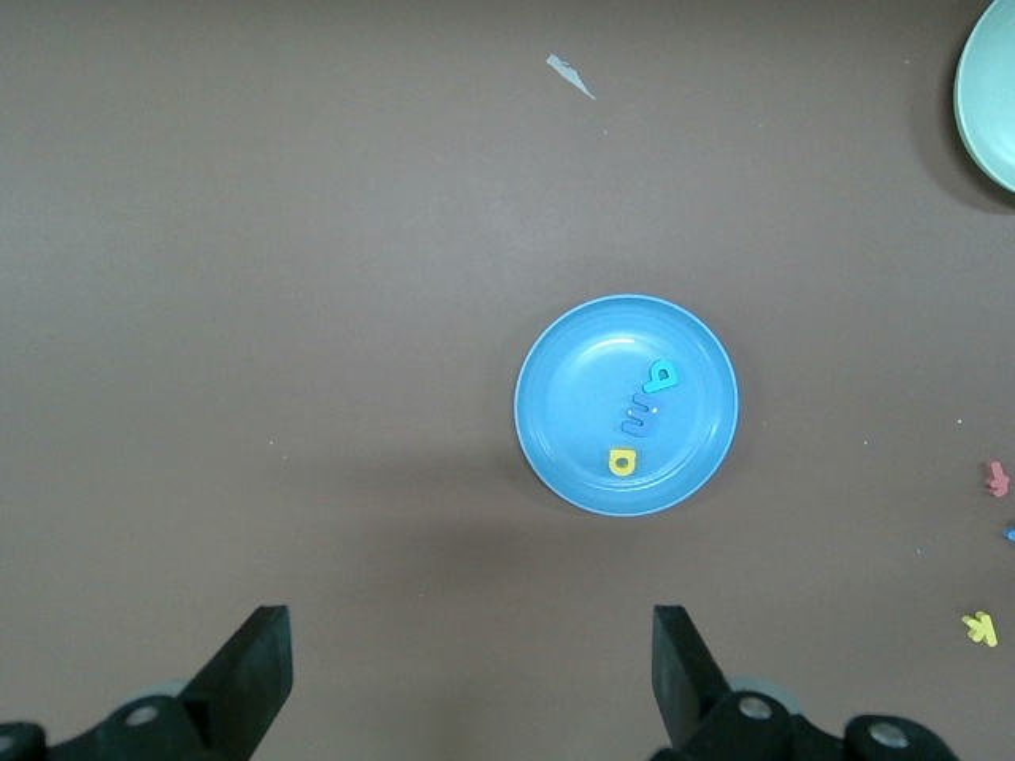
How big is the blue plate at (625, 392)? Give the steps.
Physical size: about 19.7 cm
Opposite edges: (576, 505), (676, 306)
Size in the image = sqrt((676 - 576)^2 + (505 - 306)^2) = 223 px
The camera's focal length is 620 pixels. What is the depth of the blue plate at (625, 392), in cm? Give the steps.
Depth = focal length * physical size / size in the image = 620 * 19.7 / 223 = 54.8 cm
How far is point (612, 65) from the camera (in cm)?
53.4
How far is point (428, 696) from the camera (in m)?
0.595
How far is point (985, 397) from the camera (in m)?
0.563
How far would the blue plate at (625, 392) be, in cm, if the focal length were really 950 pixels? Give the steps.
Depth = focal length * physical size / size in the image = 950 * 19.7 / 223 = 83.9 cm
